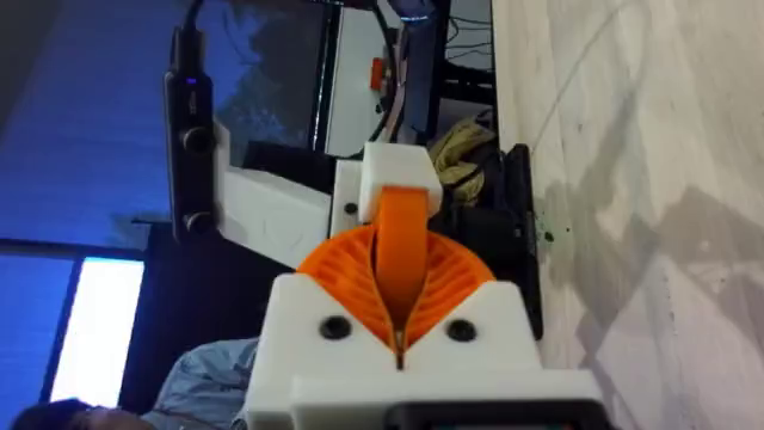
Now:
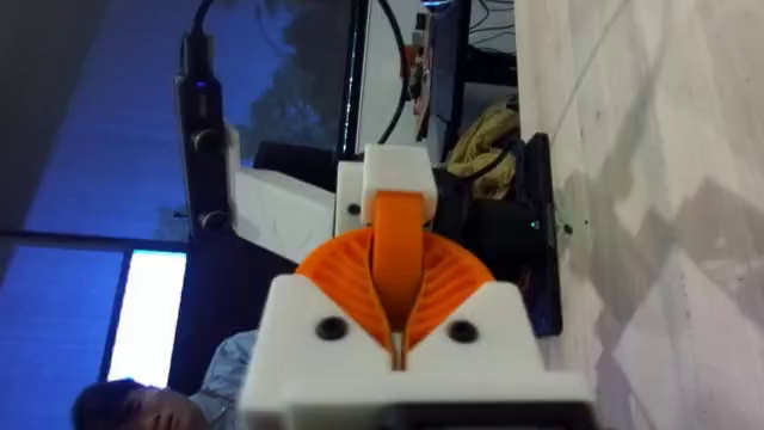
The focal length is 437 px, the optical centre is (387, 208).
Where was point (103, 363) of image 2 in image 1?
[45, 382]
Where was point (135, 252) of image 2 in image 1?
[87, 260]
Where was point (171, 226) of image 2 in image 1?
[128, 233]
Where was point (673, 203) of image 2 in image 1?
[656, 211]
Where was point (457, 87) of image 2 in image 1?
[433, 100]
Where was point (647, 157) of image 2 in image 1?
[630, 167]
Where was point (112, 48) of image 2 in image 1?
[70, 46]
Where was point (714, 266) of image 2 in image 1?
[697, 270]
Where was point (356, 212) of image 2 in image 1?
[353, 211]
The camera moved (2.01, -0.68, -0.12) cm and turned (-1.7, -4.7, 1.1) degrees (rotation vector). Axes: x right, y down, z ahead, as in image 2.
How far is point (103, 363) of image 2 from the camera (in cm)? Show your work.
Match in image 1: (45, 382)
Lens distortion: small
With the camera's turn undone = (45, 382) rotated by (1.7, 4.7, -1.1) degrees = (106, 364)
Parallax in x = 106 - 103 = 3 px, too small to triangulate
Depth: about 203.0 cm
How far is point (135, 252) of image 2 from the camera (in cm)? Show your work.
Match in image 1: (87, 260)
Lens distortion: small
With the camera's turn undone = (87, 260) rotated by (1.7, 4.7, -1.1) degrees = (139, 250)
Parallax in x = 139 - 135 = 4 px, too small to triangulate
Depth: about 215.3 cm
